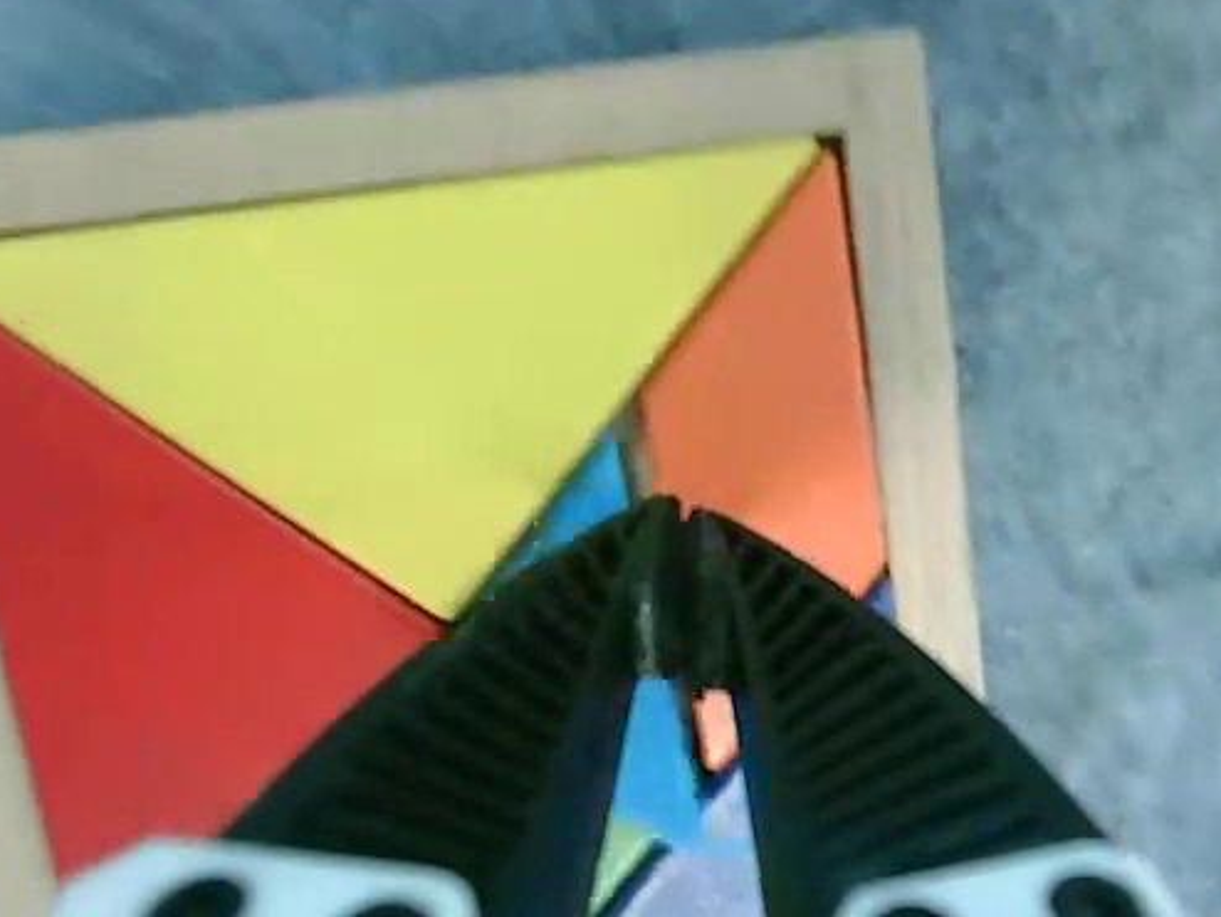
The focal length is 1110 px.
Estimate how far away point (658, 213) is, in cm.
12.2
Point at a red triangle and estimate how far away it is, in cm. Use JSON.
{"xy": [184, 638], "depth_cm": 12.5}
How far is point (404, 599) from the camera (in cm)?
12.6
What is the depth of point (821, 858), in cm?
7.9
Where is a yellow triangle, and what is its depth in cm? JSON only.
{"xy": [399, 362], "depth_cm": 12.2}
